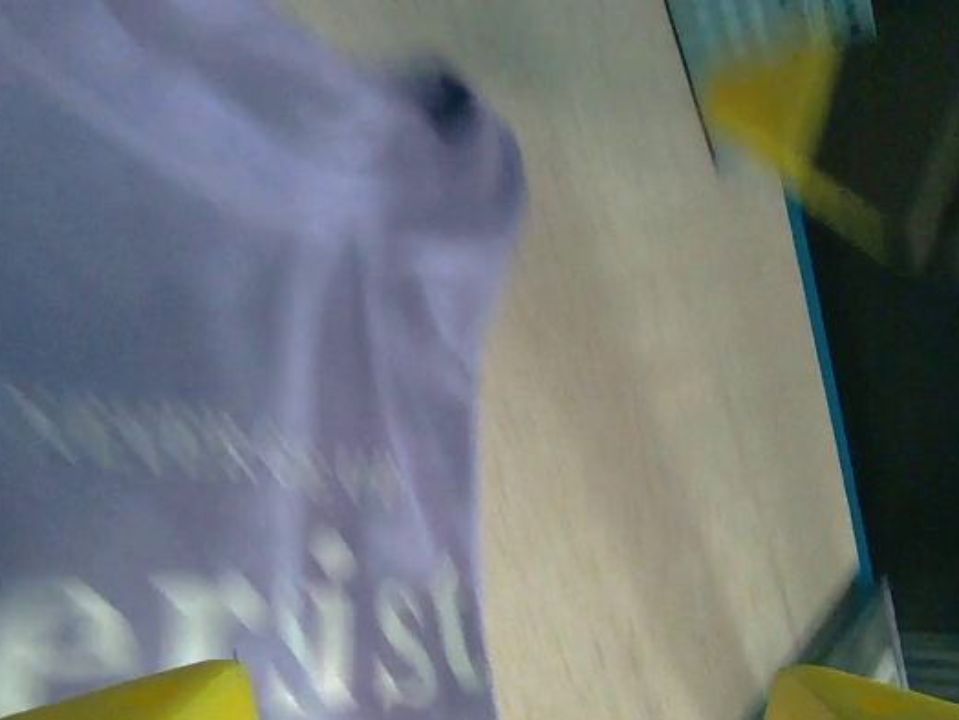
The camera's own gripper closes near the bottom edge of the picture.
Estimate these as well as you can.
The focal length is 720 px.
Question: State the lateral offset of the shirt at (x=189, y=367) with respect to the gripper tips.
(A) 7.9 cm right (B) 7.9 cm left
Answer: B

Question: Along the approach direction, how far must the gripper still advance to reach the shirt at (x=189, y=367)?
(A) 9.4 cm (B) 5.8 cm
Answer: A

